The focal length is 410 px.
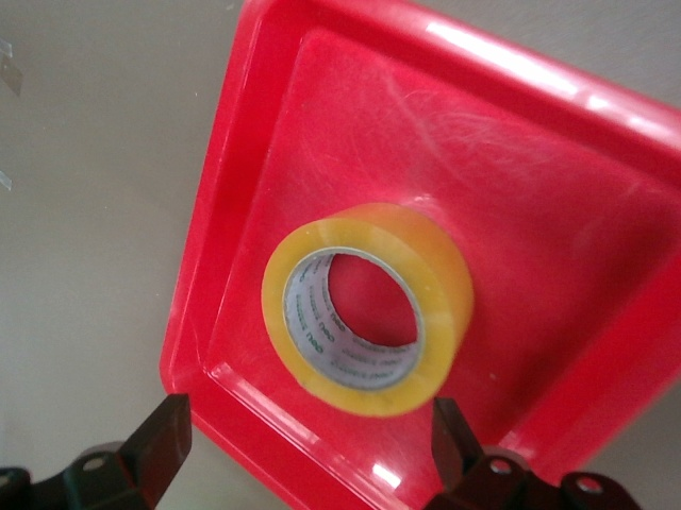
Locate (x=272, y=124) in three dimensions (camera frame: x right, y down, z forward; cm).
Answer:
(-4.4, -8.3, 25.7)

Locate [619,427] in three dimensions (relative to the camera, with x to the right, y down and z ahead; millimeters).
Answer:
(127, 78, 187)

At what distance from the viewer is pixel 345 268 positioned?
0.875ft

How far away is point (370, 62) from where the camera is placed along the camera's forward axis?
0.725 feet

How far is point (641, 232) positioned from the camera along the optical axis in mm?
187

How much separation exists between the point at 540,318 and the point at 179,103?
0.27m

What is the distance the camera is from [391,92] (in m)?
0.22

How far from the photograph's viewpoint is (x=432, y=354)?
0.658 ft

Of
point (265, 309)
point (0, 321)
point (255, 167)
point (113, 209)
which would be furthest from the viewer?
point (0, 321)

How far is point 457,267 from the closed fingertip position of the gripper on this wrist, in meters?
0.10

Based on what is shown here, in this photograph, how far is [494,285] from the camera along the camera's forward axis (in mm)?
225

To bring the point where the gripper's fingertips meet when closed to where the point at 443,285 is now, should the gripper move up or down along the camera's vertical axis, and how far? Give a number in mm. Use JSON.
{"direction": "up", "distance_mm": 46}

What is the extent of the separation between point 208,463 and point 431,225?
0.33 meters

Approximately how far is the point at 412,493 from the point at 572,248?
206 millimetres

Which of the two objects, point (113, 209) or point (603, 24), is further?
point (113, 209)

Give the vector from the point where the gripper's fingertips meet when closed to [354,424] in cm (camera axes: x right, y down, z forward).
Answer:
(1.9, 6.2, 13.5)

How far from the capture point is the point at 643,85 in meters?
0.17

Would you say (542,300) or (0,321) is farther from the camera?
(0,321)

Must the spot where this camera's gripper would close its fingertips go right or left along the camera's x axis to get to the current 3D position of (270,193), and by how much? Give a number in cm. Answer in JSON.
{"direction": "left", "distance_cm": 3.8}

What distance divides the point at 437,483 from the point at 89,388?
397 millimetres

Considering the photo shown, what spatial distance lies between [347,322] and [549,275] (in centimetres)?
12.8

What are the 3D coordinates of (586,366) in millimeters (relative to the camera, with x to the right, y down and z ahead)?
(124, 56, 208)

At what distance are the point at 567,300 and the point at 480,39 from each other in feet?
0.44

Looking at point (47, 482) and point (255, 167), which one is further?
point (255, 167)

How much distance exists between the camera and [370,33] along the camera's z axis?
20.4cm

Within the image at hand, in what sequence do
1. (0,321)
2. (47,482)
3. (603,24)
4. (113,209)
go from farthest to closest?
(0,321) → (113,209) → (603,24) → (47,482)

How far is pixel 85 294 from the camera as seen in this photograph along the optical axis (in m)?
0.41
